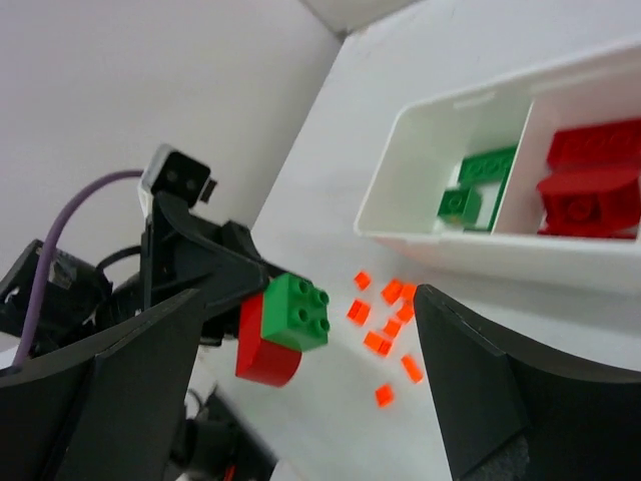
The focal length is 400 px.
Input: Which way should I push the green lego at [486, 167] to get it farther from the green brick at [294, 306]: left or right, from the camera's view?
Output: Right
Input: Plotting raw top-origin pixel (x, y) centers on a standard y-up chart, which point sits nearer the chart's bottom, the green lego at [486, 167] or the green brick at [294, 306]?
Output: The green lego
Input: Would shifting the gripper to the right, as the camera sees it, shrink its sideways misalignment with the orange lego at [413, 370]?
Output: Yes
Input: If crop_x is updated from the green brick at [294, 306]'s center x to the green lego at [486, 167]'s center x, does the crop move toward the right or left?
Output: Right
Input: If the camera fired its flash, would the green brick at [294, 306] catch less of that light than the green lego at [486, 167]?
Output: No
